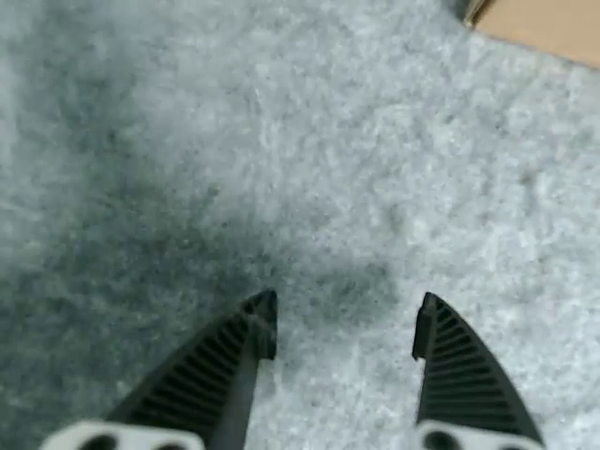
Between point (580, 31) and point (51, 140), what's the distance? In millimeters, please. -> 171 millimeters
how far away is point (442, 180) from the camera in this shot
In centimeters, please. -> 14.0 centimeters
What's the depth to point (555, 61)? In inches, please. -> 5.9 inches
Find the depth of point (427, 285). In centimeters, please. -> 13.5 centimeters
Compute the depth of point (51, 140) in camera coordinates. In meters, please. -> 0.134 meters
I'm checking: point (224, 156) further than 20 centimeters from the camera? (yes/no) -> no
